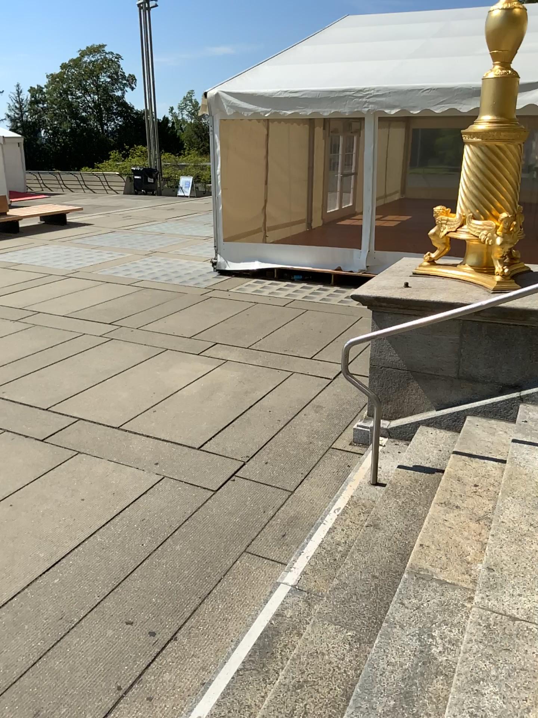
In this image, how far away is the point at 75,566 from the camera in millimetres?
3115

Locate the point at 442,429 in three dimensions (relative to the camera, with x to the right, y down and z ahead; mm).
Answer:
(1171, 522, 3988)

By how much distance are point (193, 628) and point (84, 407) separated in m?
2.58

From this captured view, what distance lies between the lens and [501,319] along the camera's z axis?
3.73m

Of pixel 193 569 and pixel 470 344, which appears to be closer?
pixel 193 569

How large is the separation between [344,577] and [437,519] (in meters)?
0.55

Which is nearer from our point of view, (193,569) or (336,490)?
(193,569)

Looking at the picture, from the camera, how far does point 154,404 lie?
4906mm

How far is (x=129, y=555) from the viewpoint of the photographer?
3.21 metres

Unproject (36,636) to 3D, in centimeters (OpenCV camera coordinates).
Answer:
(-104, 128, 268)

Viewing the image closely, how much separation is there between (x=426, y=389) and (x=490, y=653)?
2312 mm

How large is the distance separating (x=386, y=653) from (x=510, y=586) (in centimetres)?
52

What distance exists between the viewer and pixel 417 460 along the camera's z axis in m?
3.69

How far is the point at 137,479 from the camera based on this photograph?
3.94 meters

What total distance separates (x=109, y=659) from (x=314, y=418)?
2.54m

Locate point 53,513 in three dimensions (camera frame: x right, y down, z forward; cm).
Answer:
(-128, 97, 355)

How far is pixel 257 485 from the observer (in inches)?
152

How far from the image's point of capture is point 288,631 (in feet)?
8.26

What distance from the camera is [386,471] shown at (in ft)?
12.2

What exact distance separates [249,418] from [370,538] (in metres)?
1.96
